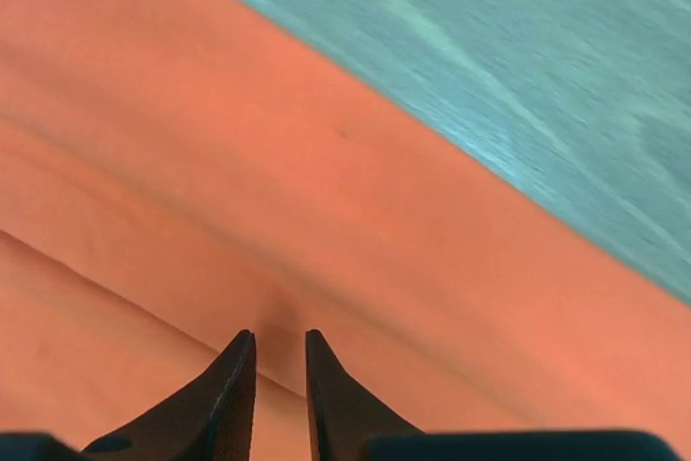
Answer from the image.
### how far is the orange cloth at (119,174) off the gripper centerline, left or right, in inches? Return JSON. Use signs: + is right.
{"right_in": -2}

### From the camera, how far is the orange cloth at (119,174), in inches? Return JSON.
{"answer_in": 6}

